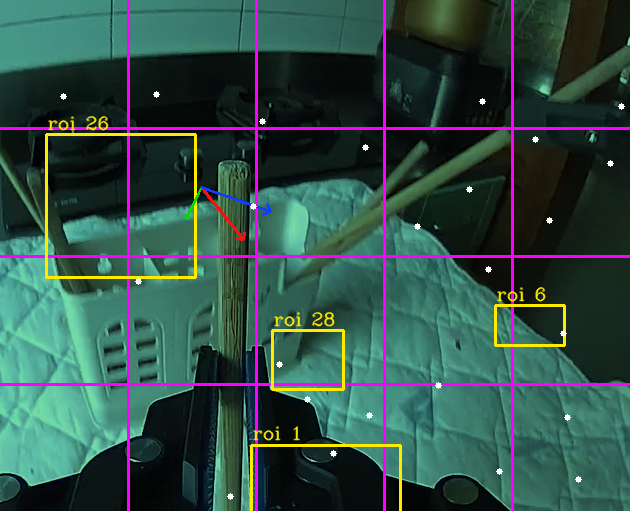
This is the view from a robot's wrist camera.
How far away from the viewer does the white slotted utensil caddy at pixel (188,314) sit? about 28 centimetres
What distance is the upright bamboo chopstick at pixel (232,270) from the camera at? about 11 centimetres
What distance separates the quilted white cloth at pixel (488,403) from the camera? about 41 centimetres
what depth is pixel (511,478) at about 34 centimetres
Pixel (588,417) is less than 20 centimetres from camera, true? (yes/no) no
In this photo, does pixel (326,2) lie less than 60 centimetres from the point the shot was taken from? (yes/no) no
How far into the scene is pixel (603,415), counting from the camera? about 40 centimetres
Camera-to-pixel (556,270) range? about 163 centimetres
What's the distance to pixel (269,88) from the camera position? about 103 centimetres
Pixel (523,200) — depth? about 111 centimetres
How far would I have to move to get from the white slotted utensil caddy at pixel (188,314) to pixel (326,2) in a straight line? about 112 centimetres
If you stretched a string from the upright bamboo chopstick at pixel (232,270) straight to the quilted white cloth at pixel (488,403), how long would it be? about 38 centimetres
